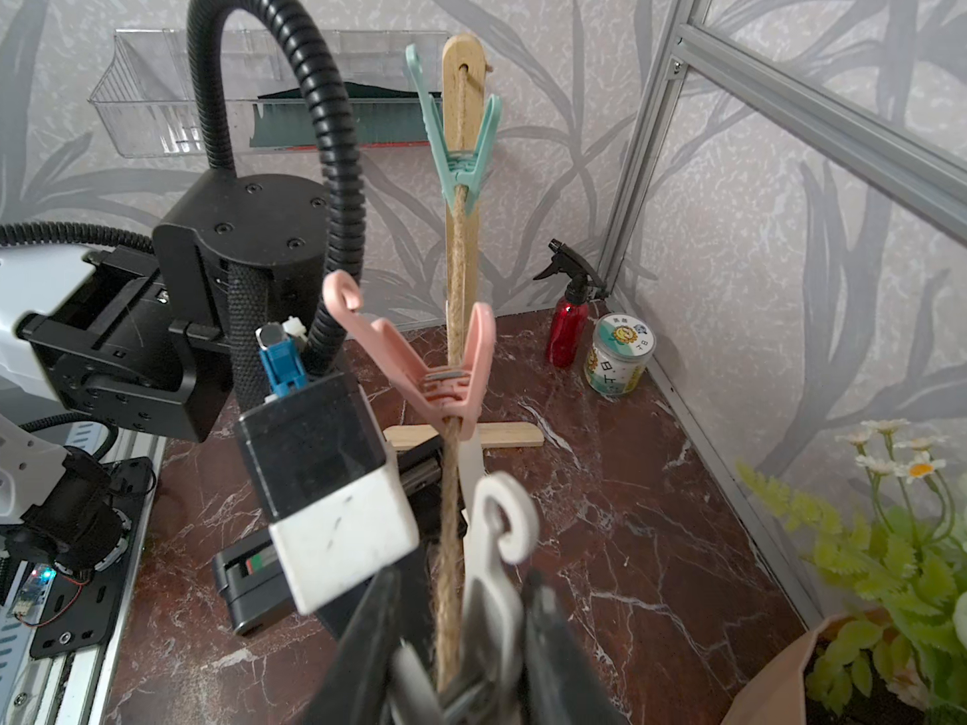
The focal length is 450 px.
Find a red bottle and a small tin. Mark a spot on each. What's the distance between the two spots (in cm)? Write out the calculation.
Red bottle: at (570, 311), depth ≈ 63.7 cm
Small tin: at (623, 344), depth ≈ 62.4 cm
Offset in the image plane ≈ 8.3 cm
Depth offset = 63.7 - 62.4 = 1.3 cm
Distance = sqrt(offset in the image plane^2 + depth offset^2) = sqrt(8.3^2 + 1.3^2) = 8.4 cm
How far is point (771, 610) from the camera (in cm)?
49.1
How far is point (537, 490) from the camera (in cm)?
57.2
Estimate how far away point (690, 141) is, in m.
0.600
